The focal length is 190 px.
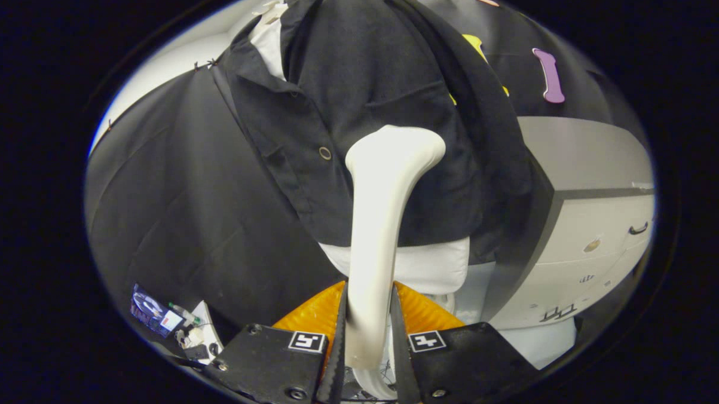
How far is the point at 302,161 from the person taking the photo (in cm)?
29.4

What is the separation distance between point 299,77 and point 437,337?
33.9cm

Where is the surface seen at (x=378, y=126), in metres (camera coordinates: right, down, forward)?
(0.020, -0.100, 0.206)

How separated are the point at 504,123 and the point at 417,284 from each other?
391 millimetres

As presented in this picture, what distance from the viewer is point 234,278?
86.2 cm

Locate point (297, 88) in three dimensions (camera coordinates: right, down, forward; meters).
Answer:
(-0.091, -0.187, 0.218)

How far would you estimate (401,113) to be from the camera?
0.184 m

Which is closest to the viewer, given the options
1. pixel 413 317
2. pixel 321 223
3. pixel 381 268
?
pixel 413 317

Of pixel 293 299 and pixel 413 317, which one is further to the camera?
pixel 293 299

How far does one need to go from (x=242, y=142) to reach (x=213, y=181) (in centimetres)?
29.1

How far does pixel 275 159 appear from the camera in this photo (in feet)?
1.037

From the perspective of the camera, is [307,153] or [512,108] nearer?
[512,108]

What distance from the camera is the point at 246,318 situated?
2.824 ft

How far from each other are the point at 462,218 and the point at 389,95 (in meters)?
0.202

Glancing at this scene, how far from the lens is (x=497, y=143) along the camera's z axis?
0.180m

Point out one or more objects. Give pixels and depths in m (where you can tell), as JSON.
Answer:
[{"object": "white cabinet", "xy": [587, 227]}, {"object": "white form", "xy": [429, 267], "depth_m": 0.331}, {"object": "black short-sleeved collared shirt", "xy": [366, 96], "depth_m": 0.191}, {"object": "smooth white plastic garment steamer", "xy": [381, 227], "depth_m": 0.126}]

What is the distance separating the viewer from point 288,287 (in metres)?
1.110

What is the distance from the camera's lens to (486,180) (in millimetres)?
226
